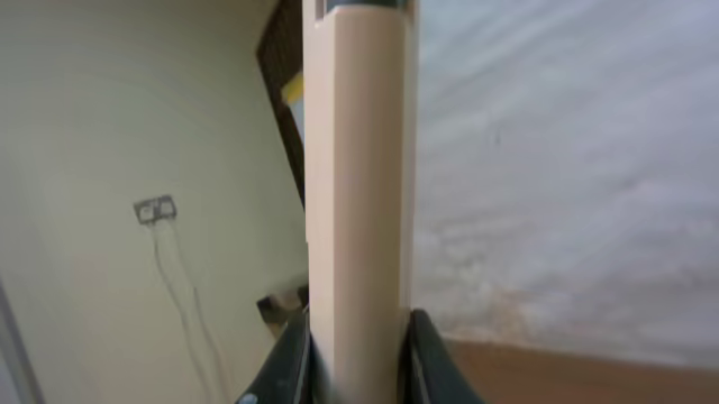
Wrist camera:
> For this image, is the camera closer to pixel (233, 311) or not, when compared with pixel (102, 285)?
No.
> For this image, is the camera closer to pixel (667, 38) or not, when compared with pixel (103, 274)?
Yes.
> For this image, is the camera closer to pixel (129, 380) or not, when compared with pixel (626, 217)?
No.
